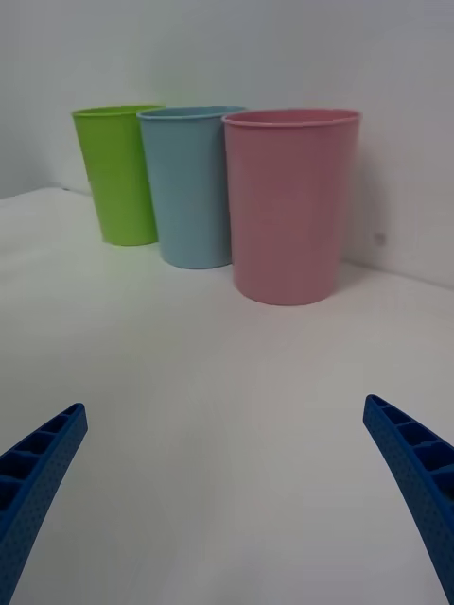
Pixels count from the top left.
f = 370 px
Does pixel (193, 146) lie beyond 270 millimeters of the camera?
yes
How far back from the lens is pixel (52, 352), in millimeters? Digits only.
432
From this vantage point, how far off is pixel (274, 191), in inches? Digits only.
16.5
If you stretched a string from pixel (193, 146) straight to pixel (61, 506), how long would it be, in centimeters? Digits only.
42.9
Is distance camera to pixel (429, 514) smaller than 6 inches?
yes
